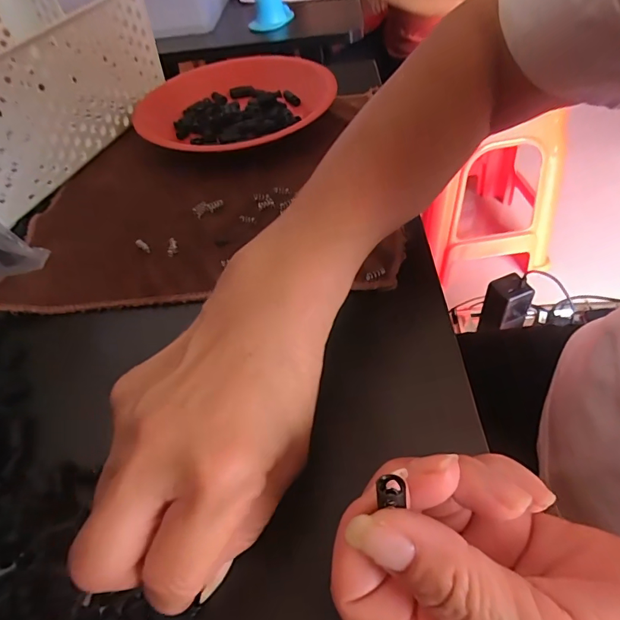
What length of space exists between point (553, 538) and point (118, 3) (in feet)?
1.765

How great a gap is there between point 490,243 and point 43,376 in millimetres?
1126

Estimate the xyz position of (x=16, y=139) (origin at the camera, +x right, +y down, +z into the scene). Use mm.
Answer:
(-338, -197, 531)

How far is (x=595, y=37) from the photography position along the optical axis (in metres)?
0.224

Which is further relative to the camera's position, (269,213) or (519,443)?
(519,443)

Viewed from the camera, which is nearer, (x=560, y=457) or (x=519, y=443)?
(x=560, y=457)

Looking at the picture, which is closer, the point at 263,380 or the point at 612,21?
the point at 263,380

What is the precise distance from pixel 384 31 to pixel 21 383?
95.0cm

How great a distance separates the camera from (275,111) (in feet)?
1.457

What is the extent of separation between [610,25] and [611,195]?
1.342 m

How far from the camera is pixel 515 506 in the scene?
0.147 meters

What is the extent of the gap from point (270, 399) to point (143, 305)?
17.5cm

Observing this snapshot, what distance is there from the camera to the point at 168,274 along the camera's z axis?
32.4cm

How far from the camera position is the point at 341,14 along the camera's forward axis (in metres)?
0.796

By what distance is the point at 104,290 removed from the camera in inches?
12.65

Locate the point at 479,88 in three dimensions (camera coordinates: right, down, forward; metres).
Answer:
(0.103, -0.134, 0.270)

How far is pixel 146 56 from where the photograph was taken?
1.615ft

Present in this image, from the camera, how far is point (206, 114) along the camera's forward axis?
45.5cm

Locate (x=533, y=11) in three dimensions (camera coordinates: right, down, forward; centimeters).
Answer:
(11.7, -15.5, 23.2)

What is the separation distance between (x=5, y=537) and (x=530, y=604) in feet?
0.700

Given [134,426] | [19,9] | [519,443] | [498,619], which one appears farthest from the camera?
[19,9]

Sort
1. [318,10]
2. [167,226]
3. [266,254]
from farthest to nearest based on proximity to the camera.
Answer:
[318,10]
[167,226]
[266,254]

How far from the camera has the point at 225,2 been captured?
2.509ft
